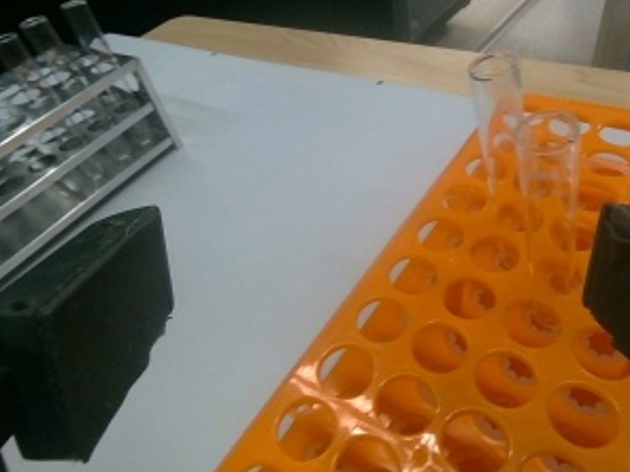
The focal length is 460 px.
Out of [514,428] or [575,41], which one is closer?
[514,428]

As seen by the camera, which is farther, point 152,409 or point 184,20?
point 184,20

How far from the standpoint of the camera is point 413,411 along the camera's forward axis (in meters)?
0.141

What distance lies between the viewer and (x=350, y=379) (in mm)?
155

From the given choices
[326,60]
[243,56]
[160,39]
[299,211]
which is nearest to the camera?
[299,211]

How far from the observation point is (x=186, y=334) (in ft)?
0.791

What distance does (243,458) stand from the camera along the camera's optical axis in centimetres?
14.3

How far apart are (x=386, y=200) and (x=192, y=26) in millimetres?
448

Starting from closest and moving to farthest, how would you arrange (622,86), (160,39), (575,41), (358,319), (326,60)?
(358,319)
(622,86)
(326,60)
(160,39)
(575,41)

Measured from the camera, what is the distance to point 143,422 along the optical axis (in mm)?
213

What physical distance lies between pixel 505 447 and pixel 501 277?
0.059m

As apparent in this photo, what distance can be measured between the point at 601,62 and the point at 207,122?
1419 millimetres

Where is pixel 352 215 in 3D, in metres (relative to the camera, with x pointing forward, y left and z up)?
(0.273, -0.023, 0.012)

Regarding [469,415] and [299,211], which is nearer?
[469,415]

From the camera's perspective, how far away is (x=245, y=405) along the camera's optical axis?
207mm

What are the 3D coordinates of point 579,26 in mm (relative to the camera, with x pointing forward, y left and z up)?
(1706, -1026, 812)

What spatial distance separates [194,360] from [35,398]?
170 mm

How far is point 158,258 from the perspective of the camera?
0.300 ft

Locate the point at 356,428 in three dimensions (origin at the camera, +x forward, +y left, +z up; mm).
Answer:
(140, -13, -58)

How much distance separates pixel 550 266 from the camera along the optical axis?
0.532 feet

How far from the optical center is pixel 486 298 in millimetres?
163

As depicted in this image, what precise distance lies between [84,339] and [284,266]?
0.189m

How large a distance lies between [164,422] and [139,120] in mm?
216
